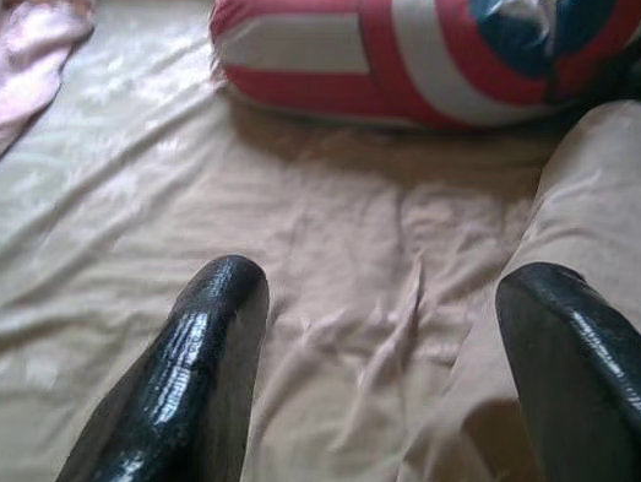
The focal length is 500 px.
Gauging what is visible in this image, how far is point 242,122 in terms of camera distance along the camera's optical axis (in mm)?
809

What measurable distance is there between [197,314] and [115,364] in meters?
0.42

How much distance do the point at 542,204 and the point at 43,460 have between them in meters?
0.54

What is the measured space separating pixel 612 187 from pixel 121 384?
56.1 centimetres

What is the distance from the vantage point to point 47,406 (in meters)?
0.42

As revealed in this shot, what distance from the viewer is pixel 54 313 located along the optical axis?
489mm

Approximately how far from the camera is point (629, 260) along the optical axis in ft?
1.33

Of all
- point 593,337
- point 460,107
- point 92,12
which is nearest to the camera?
point 593,337

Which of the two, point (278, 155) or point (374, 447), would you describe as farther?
point (278, 155)

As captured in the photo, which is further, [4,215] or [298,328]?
[4,215]

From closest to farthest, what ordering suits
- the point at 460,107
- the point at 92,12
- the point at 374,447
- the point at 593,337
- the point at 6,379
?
1. the point at 593,337
2. the point at 374,447
3. the point at 6,379
4. the point at 460,107
5. the point at 92,12

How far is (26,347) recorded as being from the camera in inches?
18.12

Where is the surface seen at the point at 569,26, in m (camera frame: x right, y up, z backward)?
(0.338, 0.292, -0.660)

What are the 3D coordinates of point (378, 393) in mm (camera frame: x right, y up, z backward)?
(50, -132, -422)

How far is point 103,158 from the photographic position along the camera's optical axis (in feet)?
2.32

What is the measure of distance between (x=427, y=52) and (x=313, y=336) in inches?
16.93

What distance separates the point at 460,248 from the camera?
58.5 centimetres

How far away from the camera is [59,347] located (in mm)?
461

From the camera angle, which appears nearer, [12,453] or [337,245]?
[12,453]

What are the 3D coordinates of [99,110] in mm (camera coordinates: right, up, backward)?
(-352, 207, -814)

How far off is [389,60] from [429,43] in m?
0.06

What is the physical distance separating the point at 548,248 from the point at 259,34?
51.0 centimetres

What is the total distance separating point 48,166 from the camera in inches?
27.21
